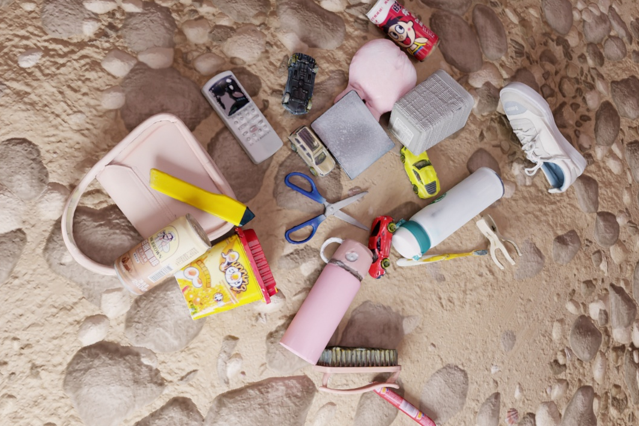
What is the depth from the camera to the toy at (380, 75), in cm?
94.4
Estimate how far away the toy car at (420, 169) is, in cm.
97.4
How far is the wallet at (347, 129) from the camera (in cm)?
92.0
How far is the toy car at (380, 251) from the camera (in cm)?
91.8
